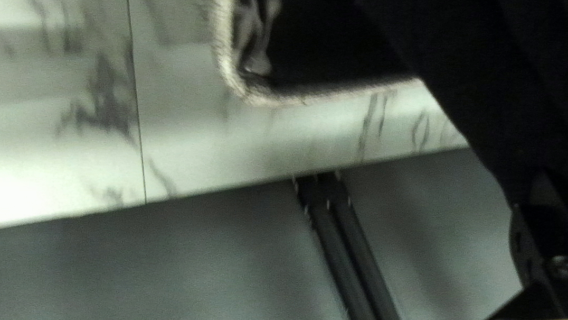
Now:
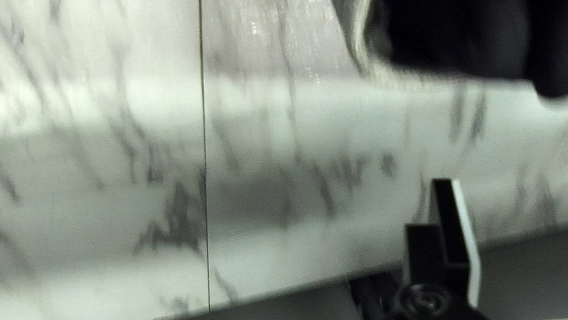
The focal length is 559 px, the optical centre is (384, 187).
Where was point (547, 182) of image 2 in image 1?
hidden
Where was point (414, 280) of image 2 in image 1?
on the gripper
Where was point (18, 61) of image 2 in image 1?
out of view
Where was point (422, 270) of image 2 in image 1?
on the gripper
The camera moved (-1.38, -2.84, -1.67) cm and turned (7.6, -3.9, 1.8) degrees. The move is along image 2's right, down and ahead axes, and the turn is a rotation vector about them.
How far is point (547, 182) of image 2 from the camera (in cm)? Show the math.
In image 1: hidden, so can't triangulate
Depth by eye ≈ 60.2 cm
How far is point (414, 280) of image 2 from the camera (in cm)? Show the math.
In image 1: it moves with the camera, so can't triangulate
Depth by eye ≈ 11.5 cm
